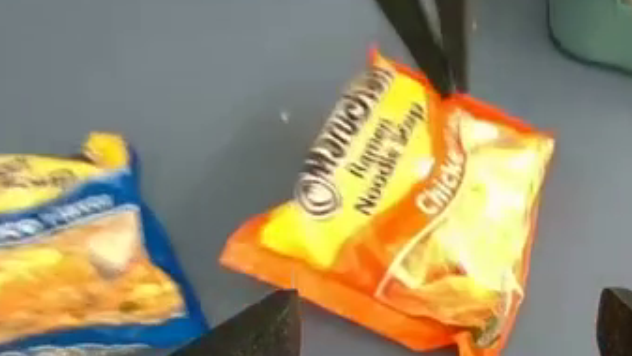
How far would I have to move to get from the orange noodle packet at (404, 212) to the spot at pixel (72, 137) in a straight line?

roughly 17.7 centimeters

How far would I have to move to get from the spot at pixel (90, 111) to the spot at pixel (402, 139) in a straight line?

roughly 17.2 centimeters

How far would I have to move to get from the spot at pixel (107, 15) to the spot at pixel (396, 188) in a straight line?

roughly 23.5 centimeters

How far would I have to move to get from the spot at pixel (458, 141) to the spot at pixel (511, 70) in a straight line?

roughly 16.0 centimeters

